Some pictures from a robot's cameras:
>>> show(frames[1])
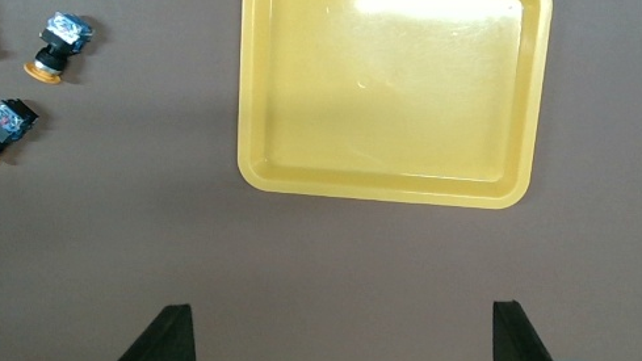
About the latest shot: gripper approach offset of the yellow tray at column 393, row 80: 17.1 inches
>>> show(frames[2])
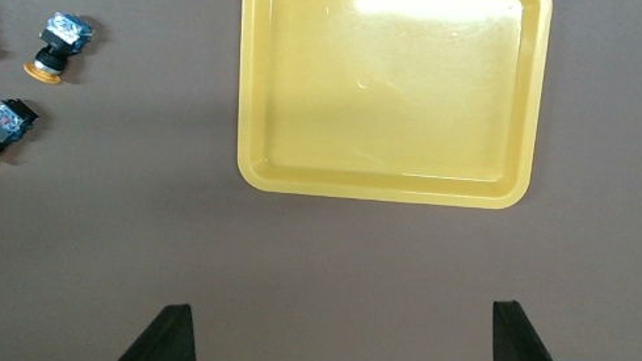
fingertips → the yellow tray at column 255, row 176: 17.2 inches
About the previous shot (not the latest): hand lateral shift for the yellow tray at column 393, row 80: Right by 1.3 inches
